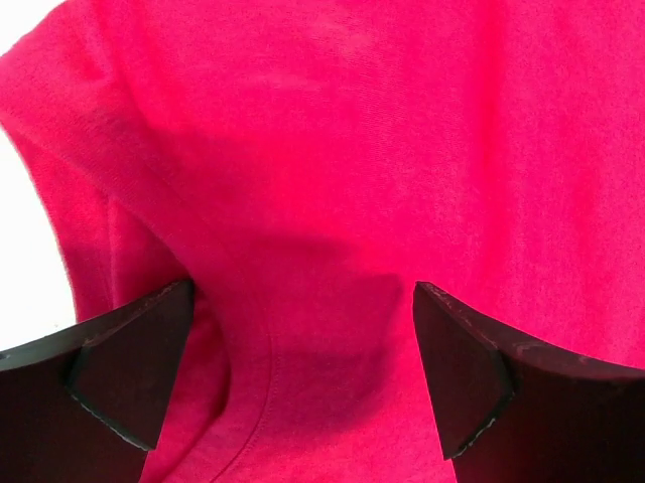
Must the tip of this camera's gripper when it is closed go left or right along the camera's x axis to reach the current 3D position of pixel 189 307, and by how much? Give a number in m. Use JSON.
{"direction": "left", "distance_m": 0.041}

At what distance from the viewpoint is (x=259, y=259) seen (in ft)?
0.489

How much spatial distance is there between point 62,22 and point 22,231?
69 mm

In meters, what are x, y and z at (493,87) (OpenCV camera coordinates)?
(0.072, -0.064, 0.159)

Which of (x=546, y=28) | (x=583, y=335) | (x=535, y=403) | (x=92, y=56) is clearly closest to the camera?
(x=535, y=403)

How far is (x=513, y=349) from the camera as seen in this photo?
82 mm

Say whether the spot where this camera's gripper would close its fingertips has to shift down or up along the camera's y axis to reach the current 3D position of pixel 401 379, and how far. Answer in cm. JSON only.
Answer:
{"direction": "down", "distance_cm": 4.1}

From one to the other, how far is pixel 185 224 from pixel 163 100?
43 millimetres

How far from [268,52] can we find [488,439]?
0.131 m

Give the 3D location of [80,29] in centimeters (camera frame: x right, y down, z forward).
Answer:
(-7.2, -6.6, 11.9)

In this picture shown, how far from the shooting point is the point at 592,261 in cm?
18.5

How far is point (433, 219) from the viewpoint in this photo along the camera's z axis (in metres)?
0.157

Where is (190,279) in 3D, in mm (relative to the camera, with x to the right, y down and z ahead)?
(-46, 13, 148)

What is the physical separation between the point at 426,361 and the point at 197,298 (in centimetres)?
8.7

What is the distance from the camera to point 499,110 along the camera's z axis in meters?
0.161

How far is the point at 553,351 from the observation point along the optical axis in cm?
8.2

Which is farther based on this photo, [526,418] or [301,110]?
[301,110]

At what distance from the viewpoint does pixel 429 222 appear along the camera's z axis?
0.156 meters

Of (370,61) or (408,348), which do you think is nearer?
(370,61)

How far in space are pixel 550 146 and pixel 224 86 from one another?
0.454ft

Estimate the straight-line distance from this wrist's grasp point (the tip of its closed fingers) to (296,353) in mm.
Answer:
30

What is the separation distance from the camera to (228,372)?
0.158 meters

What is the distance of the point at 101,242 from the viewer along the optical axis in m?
0.140

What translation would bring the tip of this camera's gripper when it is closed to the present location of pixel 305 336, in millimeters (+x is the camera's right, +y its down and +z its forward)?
(2, 20, 11)

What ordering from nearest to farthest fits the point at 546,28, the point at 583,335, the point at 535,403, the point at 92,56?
the point at 535,403 < the point at 92,56 < the point at 546,28 < the point at 583,335

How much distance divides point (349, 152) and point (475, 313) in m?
0.073

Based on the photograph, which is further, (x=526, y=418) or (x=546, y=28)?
(x=546, y=28)
